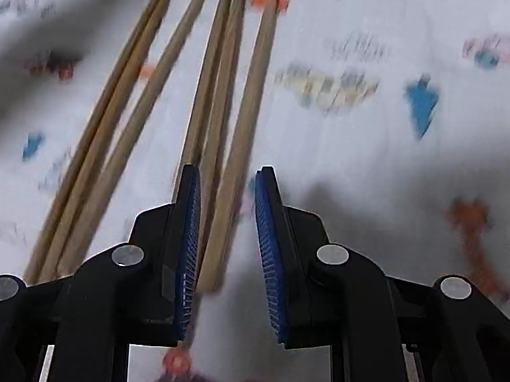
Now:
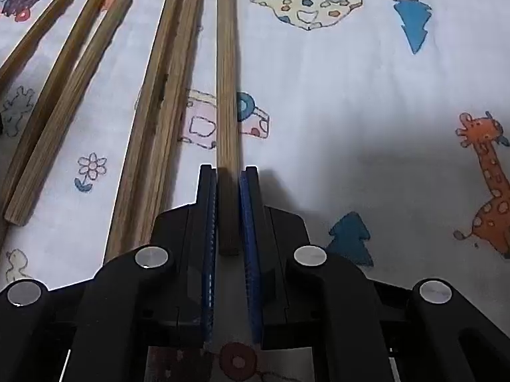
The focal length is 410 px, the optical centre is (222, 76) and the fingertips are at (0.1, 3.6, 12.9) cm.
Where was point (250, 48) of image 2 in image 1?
[275, 132]
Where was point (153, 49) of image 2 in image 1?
[190, 126]
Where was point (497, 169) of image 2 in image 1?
[479, 248]
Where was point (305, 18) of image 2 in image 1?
[324, 103]
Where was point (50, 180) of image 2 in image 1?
[96, 239]
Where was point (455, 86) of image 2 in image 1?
[452, 171]
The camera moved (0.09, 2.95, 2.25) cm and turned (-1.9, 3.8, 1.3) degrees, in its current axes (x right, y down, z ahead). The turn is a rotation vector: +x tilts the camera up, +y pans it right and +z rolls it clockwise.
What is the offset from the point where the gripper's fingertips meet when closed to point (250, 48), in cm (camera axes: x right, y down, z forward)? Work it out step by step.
Match in image 1: (275, 132)
Lens distortion: small
Without the rotation = (275, 132) rotated by (1.9, -3.8, -1.3) degrees = (248, 117)
Disparity in y = 117 − 48 = 69 px
Pixels from centre = 117 − 76 = 41 px
Depth = (focal length × move down − pixels from centre × move ahead) ÷ disparity = (410 × 2.95 − 41 × 2.25) ÷ 69 = (1209.5 − 92.25) ÷ 69 = 1117.25 ÷ 69 = 16.2 cm
Right of the camera = (x − centre x) × depth ÷ focal length = (250 − 222) × 16.2 ÷ 410 = 1.1 cm
Down from the camera = (y − centre y) × depth ÷ focal length = (48 − 76) × 16.2 ÷ 410 = -1.1 cm
From the fingertips = (right, down, depth) − fingertips = (1.1, -1.1, 16.2) − (0.1, 3.6, 12.9) = (1.0, -4.7, 3.3) cm
Would the fingertips close on that exact spot? no
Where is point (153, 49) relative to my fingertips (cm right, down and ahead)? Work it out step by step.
Match in image 1: (190, 126)
Lens distortion: small
Without the rotation = (190, 126) rotated by (1.9, -3.8, -1.3) degrees = (164, 114)
Disparity in y = 114 − 49 = 65 px
Pixels from centre = 114 − 76 = 38 px
Depth = (focal length × move down − pixels from centre × move ahead) ÷ disparity = (410 × 2.95 − 38 × 2.25) ÷ 65 = (1209.5 − 85.5) ÷ 65 = 1124 ÷ 65 = 17.3 cm
Right of the camera = (x − centre x) × depth ÷ focal length = (153 − 222) × 17.3 ÷ 410 = -2.9 cm
Down from the camera = (y − centre y) × depth ÷ focal length = (49 − 76) × 17.3 ÷ 410 = -1.1 cm
From the fingertips = (right, down, depth) − fingertips = (-2.9, -1.1, 17.3) − (0.1, 3.6, 12.9) = (-3.0, -4.7, 4.4) cm
Would the fingertips close on that exact spot? no
